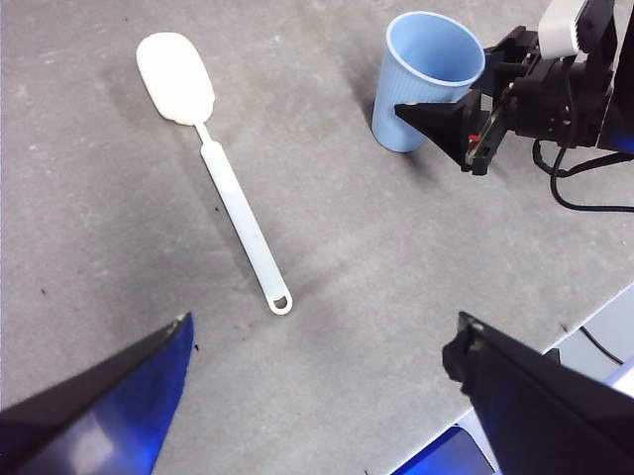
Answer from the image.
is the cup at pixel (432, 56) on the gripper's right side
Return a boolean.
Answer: True
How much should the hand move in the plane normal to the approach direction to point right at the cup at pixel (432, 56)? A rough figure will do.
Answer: 0.10m right; 0.08m up.
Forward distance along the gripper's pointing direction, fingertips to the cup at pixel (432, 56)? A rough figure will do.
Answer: Approximately 0.33m.
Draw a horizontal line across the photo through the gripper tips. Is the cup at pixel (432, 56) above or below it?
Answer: Above.
